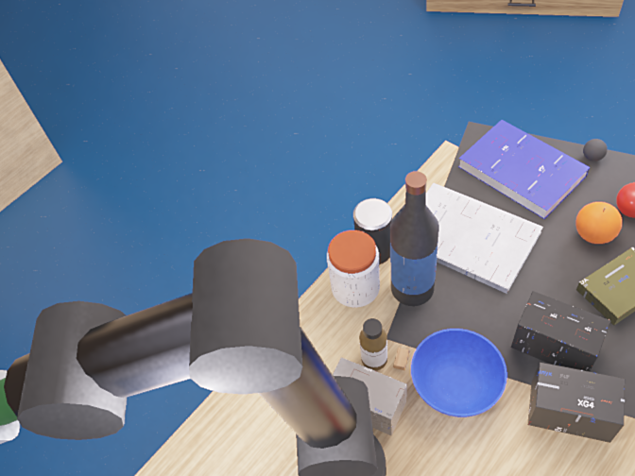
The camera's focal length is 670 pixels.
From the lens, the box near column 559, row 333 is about 41.1 in away.
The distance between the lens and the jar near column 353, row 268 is 43.2 in.
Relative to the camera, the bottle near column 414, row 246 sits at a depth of 40.8 in.
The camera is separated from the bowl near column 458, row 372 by 43.5 in.
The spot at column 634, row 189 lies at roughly 47.8 in from the camera.
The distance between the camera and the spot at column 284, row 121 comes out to 96.5 in.
